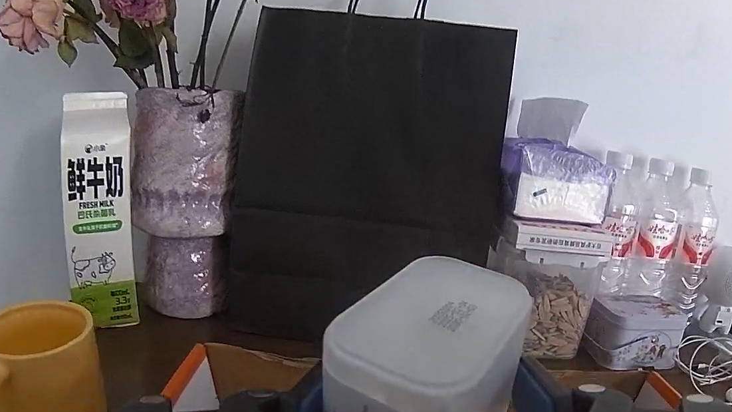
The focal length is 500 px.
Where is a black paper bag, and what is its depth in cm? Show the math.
Location: (373, 122)
Edges: (243, 124), (500, 155)
Size in the image = sqrt((500 - 243)^2 + (155 - 124)^2) = 259 px
Physical size ≈ 24.5 cm
Distance from the camera = focal length * physical size / size in the image = 500 * 24.5 / 259 = 47.3 cm
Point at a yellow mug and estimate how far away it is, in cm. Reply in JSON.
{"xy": [37, 389], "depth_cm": 23.0}
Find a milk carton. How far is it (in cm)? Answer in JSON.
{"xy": [96, 134], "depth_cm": 37.5}
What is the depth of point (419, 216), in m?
0.467
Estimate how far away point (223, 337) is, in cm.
46.1
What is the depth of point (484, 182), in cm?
45.7
